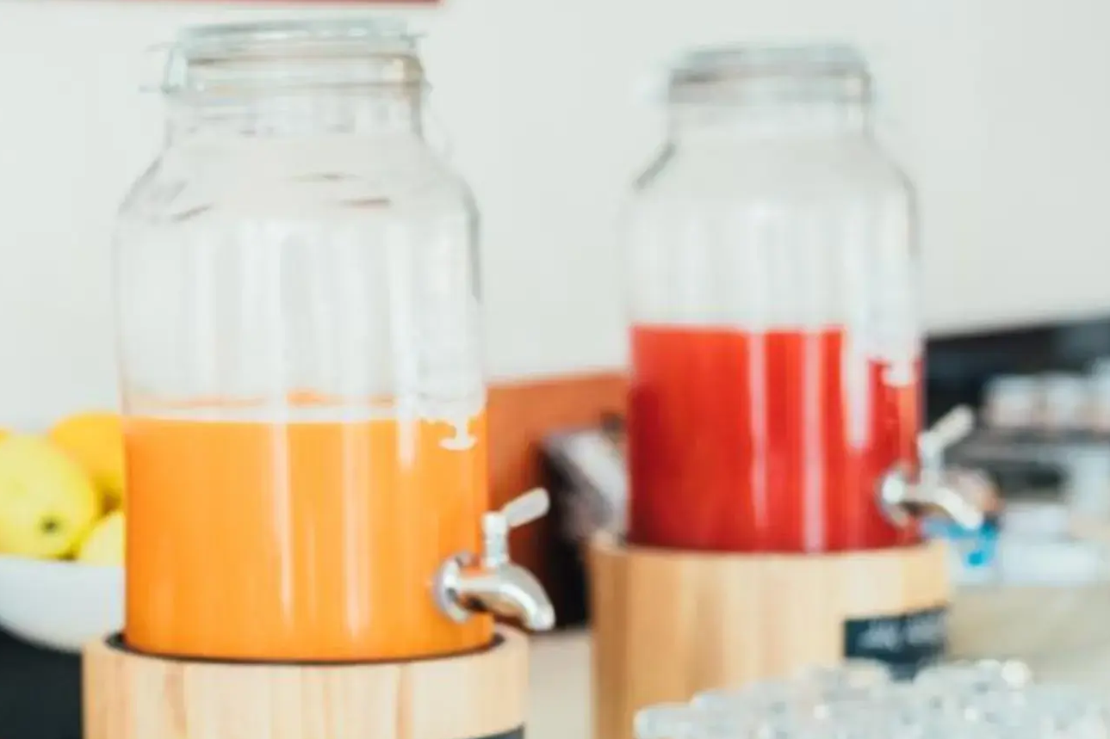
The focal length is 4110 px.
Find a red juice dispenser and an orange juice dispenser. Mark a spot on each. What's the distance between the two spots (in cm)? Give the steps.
Red juice dispenser: pixel (765, 397), depth ≈ 210.3 cm
Orange juice dispenser: pixel (308, 470), depth ≈ 179.6 cm
Gap across the image ≈ 24.2 cm
Depth gap = 210.3 - 179.6 = 30.7 cm
Distance = √(gap across the image² + depth gap²) = √(24.2² + 30.7²) = 39.1 cm
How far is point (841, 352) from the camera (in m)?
2.10
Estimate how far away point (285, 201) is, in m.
1.82
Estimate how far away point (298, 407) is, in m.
1.80
